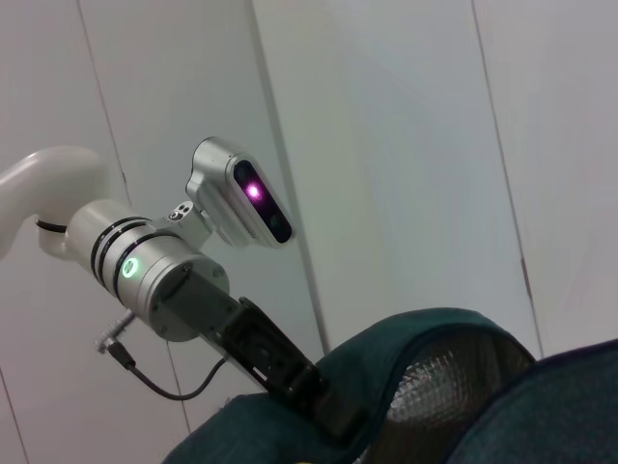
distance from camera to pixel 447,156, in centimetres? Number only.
68.6
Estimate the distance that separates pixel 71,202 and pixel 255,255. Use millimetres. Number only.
924
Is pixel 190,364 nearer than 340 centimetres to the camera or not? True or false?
True.
